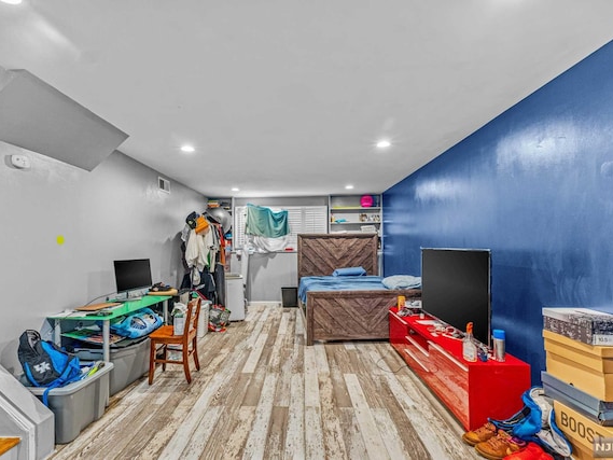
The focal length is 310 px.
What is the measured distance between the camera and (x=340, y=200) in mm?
7204

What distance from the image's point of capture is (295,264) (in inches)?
281

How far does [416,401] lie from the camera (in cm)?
269

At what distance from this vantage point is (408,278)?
4.33 metres

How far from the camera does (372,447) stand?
2083 mm

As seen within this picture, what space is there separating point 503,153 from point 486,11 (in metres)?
1.47

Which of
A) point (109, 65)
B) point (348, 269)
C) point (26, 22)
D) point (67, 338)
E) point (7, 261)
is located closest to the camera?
point (26, 22)

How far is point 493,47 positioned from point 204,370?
370 centimetres

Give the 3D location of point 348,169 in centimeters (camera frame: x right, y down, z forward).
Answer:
(63, -91, 469)

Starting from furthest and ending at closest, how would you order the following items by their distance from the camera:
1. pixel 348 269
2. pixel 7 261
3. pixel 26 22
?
pixel 348 269 > pixel 7 261 > pixel 26 22

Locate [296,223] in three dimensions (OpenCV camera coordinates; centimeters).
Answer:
(-23, -15, 718)

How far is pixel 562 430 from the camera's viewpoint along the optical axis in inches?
68.5

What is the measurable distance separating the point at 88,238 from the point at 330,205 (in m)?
4.91

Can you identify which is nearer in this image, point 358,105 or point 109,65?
point 109,65

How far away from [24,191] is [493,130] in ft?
13.0

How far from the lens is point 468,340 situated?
2.36m

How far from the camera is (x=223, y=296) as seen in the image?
5.57 m

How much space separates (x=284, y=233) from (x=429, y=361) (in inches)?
182

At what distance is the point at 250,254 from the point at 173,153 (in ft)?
12.1

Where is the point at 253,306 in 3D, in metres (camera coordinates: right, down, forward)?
(-1.17, 1.69, 6.81)

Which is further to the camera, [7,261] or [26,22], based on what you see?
[7,261]

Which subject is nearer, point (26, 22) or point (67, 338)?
point (26, 22)

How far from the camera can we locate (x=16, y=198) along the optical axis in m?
2.32
